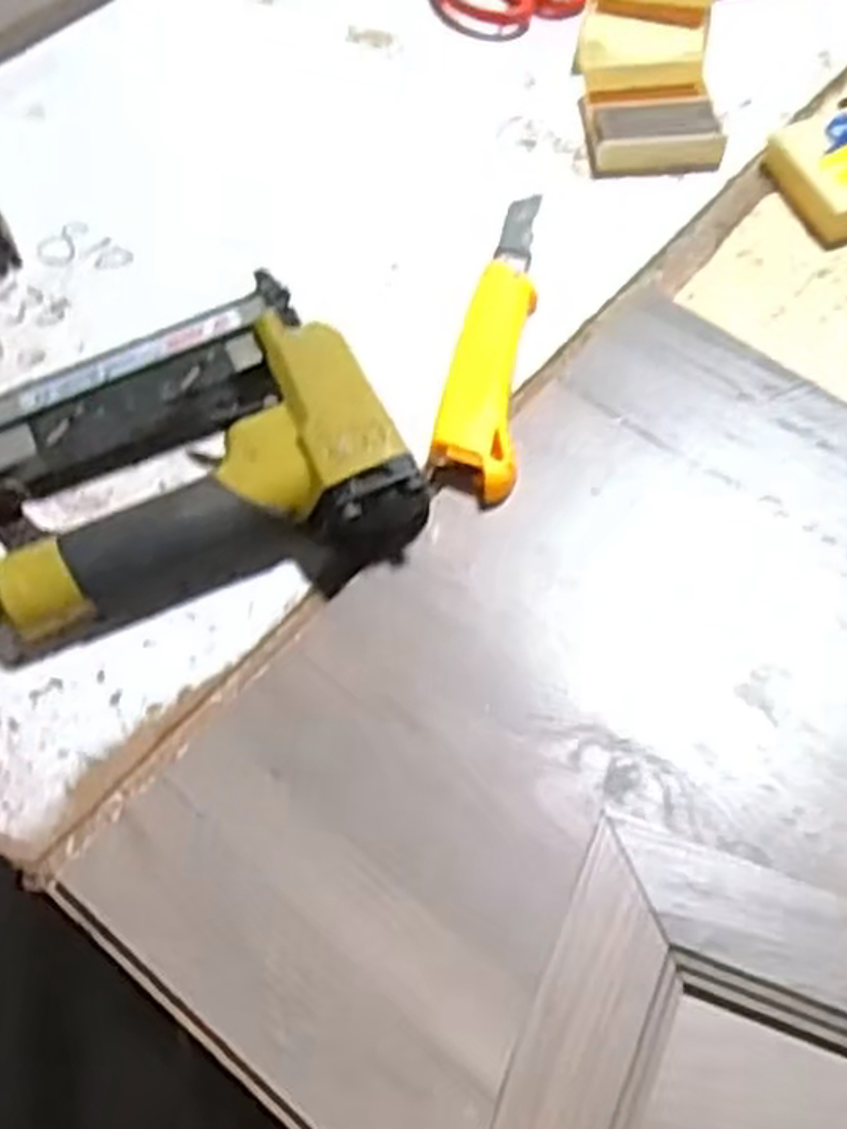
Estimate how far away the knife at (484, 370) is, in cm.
50.9
